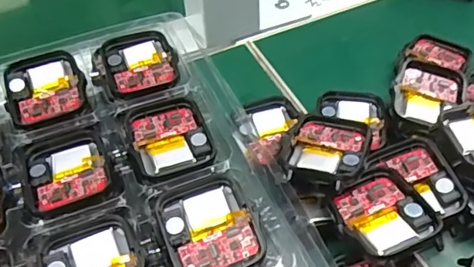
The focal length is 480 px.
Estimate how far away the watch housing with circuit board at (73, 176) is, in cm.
21.8
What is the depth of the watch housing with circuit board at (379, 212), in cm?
20.7
